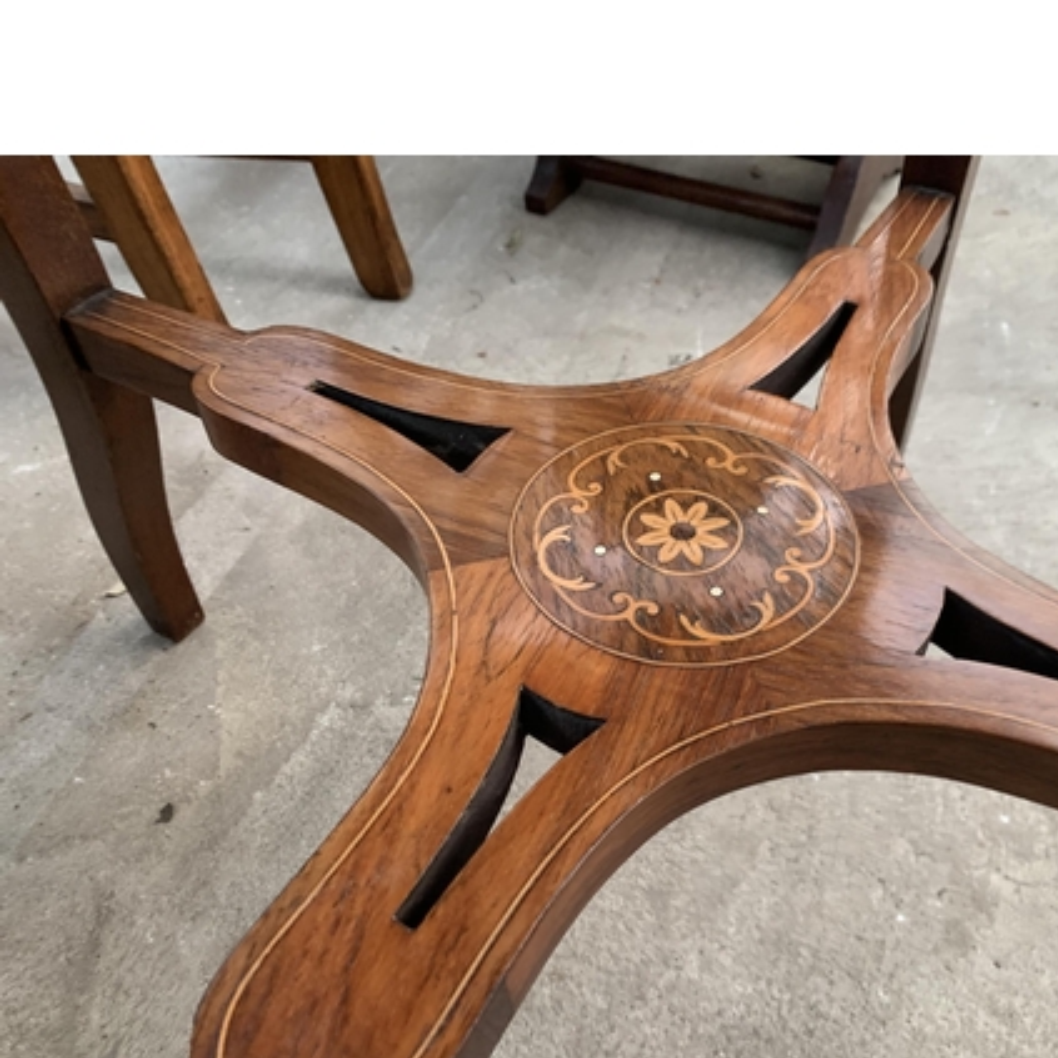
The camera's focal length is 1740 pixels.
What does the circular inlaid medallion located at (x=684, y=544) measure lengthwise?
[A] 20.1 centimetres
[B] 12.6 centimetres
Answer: B
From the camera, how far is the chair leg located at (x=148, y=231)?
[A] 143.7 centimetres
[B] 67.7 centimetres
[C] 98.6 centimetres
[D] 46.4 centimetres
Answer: C
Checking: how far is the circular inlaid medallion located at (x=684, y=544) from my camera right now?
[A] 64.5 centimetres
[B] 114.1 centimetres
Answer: A
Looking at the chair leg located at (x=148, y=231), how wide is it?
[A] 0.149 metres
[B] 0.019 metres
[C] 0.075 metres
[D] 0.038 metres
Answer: D
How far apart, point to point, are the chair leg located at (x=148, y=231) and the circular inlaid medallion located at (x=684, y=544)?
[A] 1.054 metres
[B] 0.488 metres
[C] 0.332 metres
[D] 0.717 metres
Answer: B
